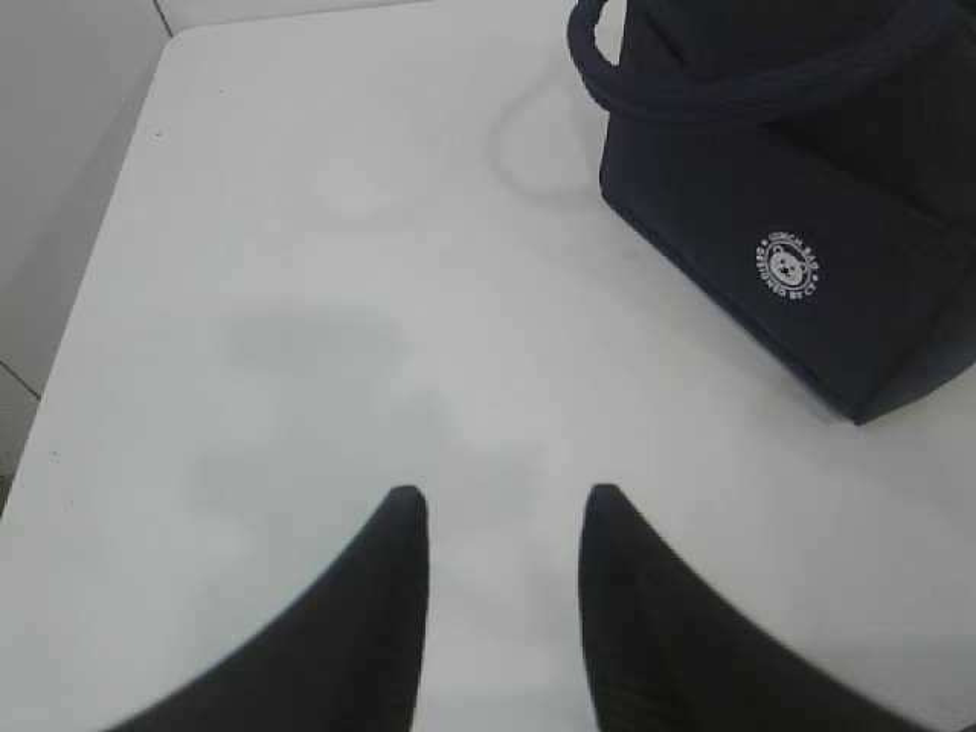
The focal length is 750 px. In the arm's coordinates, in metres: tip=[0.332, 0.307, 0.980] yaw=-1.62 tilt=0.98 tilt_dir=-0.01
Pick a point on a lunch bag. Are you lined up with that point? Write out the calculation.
Lunch bag: at (793, 229)
Where the gripper would land if lowered vertically: below the image
Gap right in the image ~ 0.125 m
Gap up in the image ~ 0.197 m
Image right, in the arm's axes = (cos(yaw), sin(yaw)) = (cos(-1.62), sin(-1.62)) = (-0.049, -0.999)
Image up, in the arm's axes = (-sin(yaw), cos(yaw)) = (0.999, -0.049)
Move = gap right * image right + gap up * image up = 0.125 * (-0.049, -0.999) + 0.197 * (0.999, -0.049) = (0.191, -0.135) m
New position = tip + move = (0.332, 0.307) + (0.191, -0.135) = (0.523, 0.172) m
Length of the move = sqrt(0.191**2 + (-0.135)**2) = 0.234 m
Lined up (within 0.02 m)? 0.234 >= 0.02, so no
